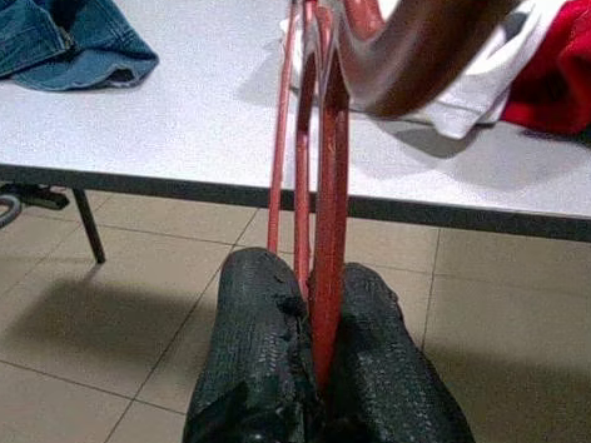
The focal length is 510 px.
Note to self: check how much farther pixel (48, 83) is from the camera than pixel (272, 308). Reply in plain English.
Around 44.9cm, I think.
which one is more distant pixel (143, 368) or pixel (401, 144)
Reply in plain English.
Pixel (143, 368) is deeper.
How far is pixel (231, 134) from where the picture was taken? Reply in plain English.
I'd say 39.0cm.
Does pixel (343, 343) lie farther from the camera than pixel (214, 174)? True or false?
False
